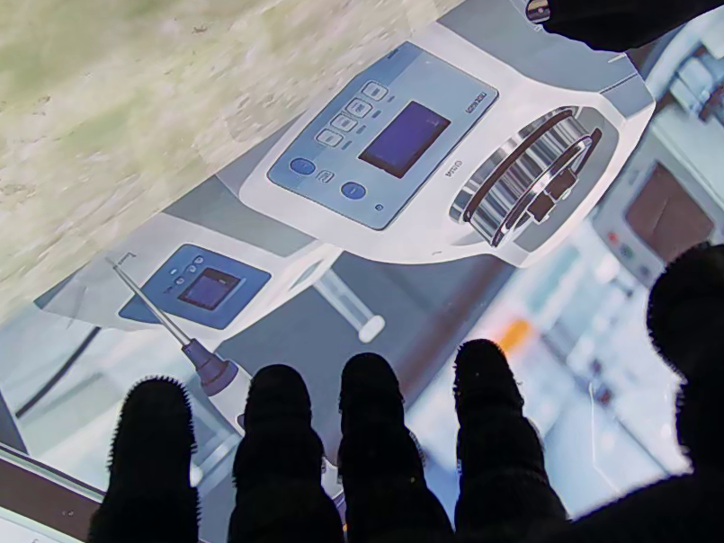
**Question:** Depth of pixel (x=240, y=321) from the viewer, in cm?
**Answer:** 56.2

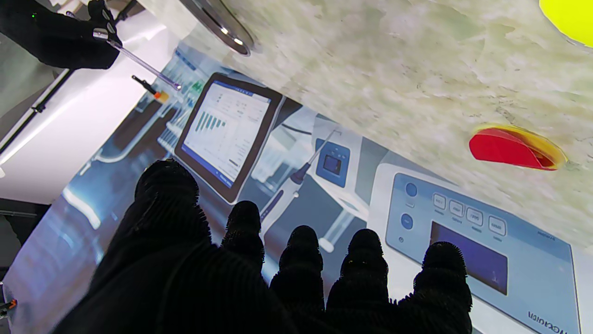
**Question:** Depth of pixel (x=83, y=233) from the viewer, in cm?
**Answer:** 88.9

